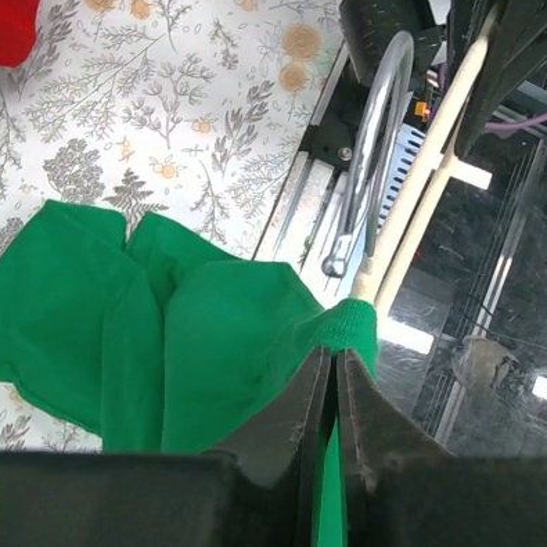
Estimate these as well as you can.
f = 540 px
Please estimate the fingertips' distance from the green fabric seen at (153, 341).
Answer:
roughly 14.4 inches
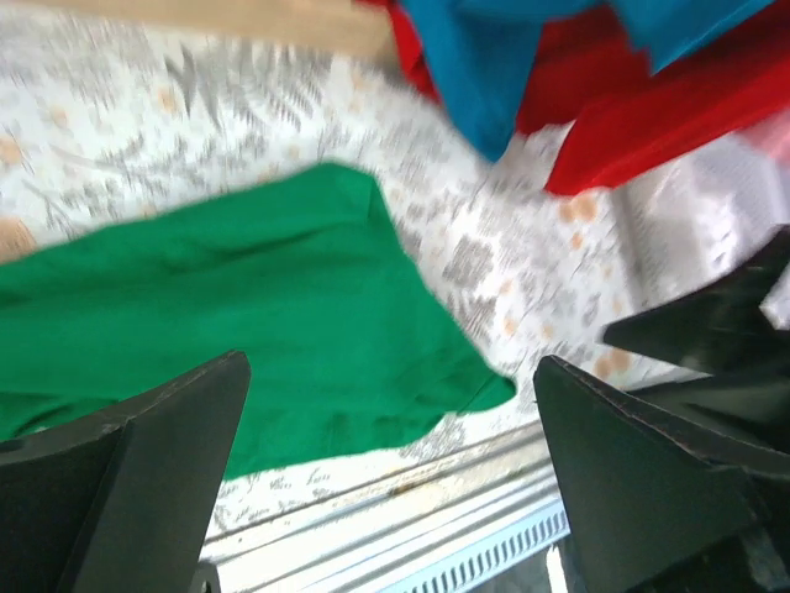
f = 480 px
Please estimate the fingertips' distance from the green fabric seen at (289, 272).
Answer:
roughly 9.7 inches
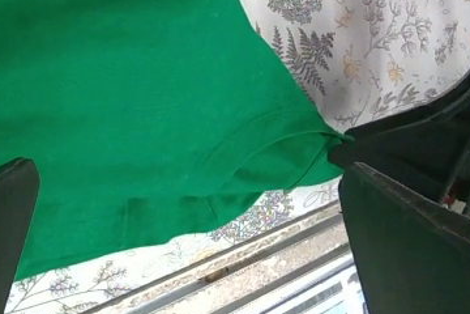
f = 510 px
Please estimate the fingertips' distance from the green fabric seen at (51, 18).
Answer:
roughly 6.3 inches
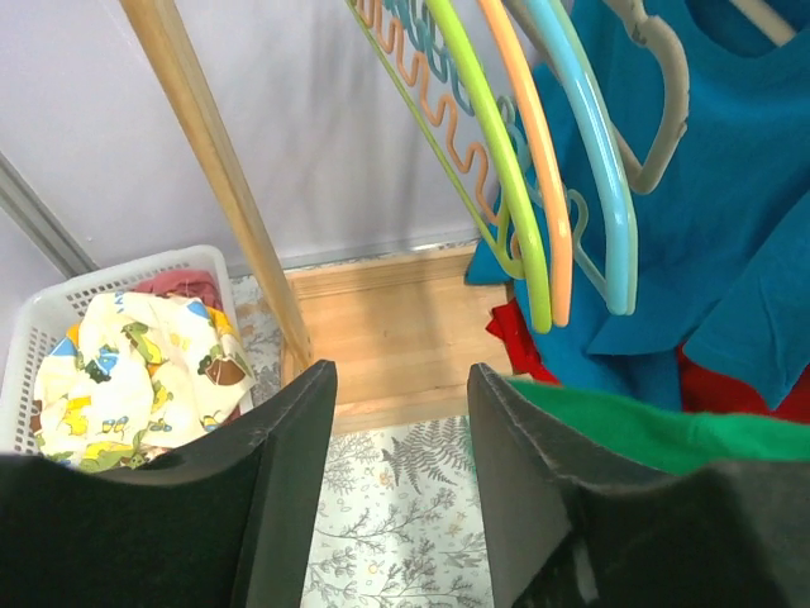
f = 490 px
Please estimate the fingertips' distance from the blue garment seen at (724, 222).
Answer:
roughly 15.4 inches
